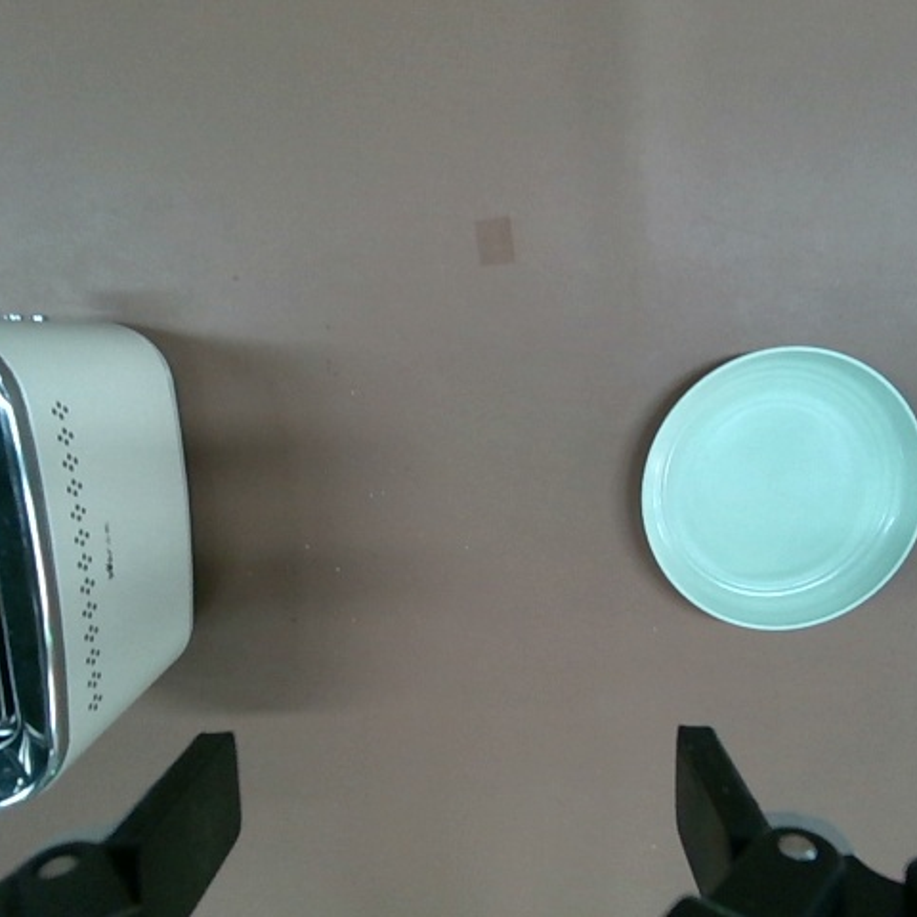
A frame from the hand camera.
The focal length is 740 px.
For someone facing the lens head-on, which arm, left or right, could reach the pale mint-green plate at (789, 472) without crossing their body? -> left
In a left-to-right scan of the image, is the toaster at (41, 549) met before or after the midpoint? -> before
